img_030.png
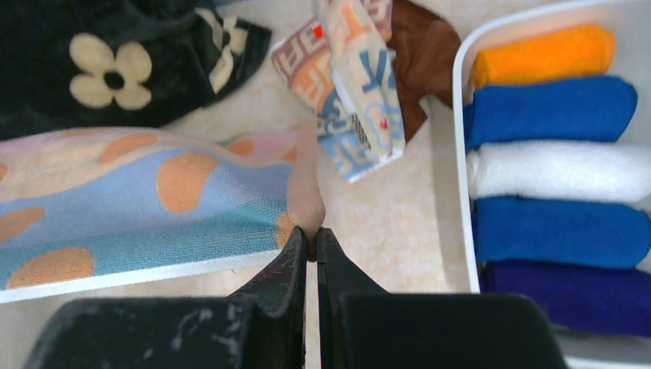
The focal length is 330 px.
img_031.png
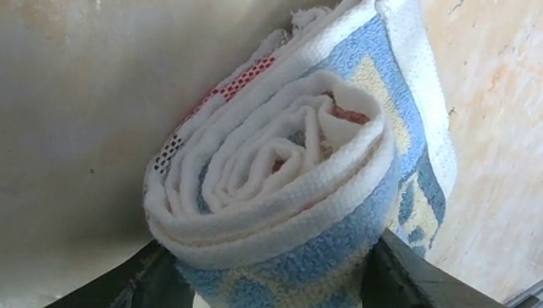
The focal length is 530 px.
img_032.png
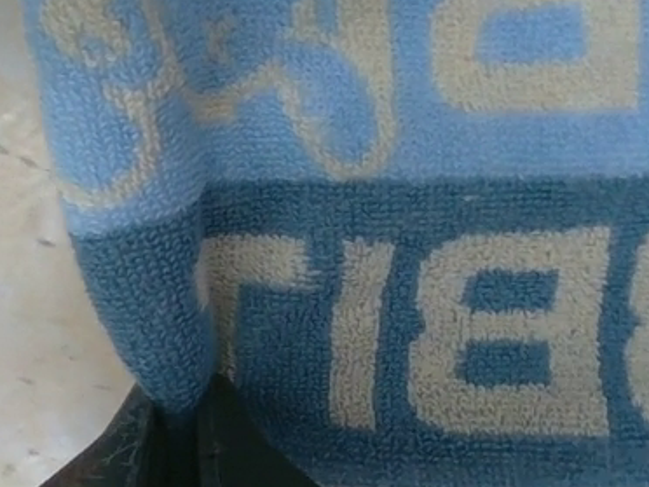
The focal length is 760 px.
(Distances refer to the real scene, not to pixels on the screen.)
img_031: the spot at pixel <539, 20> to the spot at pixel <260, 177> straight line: 22 centimetres
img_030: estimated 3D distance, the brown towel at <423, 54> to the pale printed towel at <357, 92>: 9 centimetres
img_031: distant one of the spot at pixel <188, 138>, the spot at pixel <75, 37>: the spot at pixel <188, 138>
